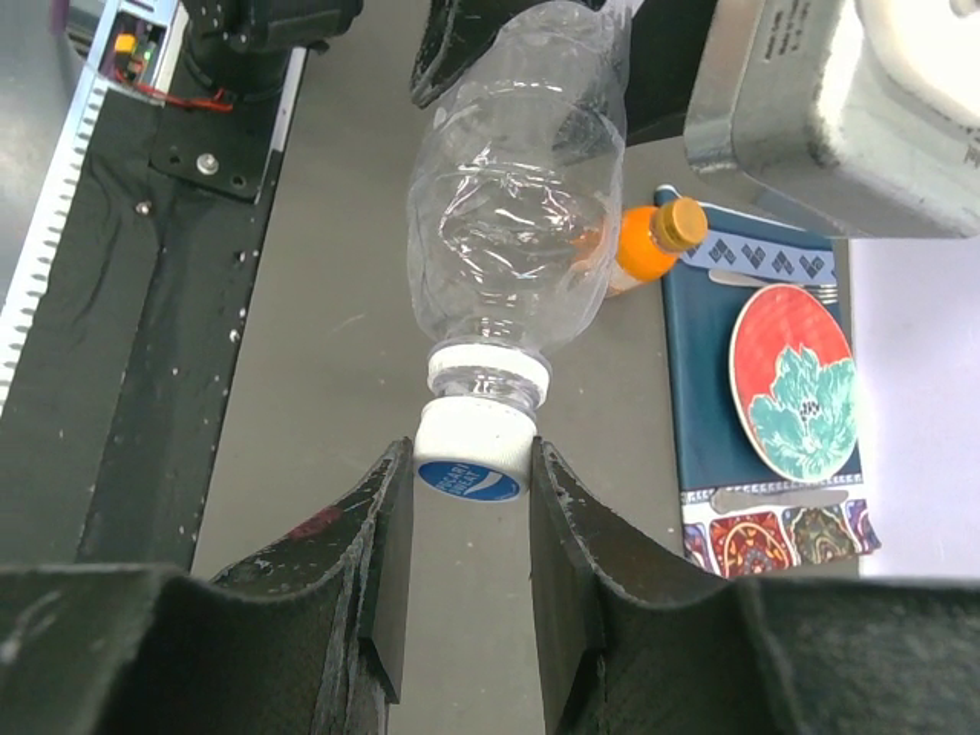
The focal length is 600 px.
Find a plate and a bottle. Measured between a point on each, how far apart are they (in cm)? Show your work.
Plate: pixel (790, 360), depth ≈ 67.1 cm
Bottle: pixel (515, 195), depth ≈ 15.2 cm
Offset in the image plane ≈ 33.4 cm
Depth offset = 67.1 - 15.2 = 51.9 cm
Distance = sqrt(offset in the image plane^2 + depth offset^2) = sqrt(33.4^2 + 51.9^2) = 61.7 cm
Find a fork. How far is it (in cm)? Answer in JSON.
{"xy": [824, 291], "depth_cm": 73.6}
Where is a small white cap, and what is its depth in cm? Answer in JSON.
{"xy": [470, 440], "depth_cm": 13.3}
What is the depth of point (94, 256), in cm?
36.7
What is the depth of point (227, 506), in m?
0.387
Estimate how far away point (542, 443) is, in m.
0.141
